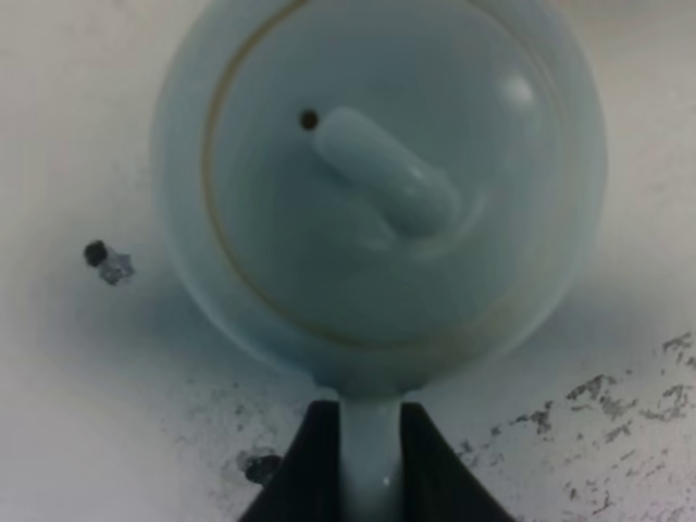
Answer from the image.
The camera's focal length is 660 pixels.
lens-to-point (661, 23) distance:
146 mm.
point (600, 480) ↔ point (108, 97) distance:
149 mm.
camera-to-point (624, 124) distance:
150 mm.
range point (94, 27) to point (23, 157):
33 mm.
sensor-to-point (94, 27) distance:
145 mm.
